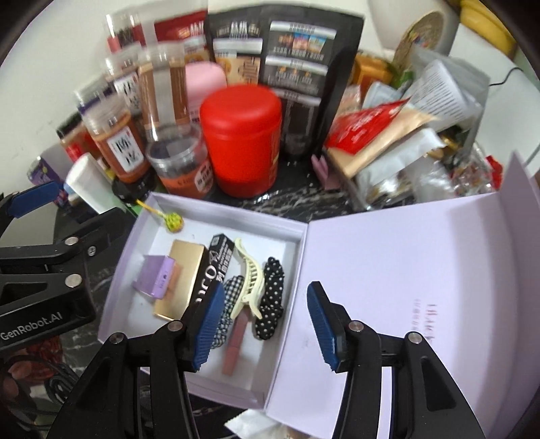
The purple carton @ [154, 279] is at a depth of 204 mm.
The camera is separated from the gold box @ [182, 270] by 233 mm.
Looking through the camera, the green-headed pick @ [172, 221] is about 275 mm away.
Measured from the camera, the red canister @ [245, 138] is 217 mm away.
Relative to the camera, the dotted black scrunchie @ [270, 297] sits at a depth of 238 mm.
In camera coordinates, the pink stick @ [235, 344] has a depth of 222 mm.
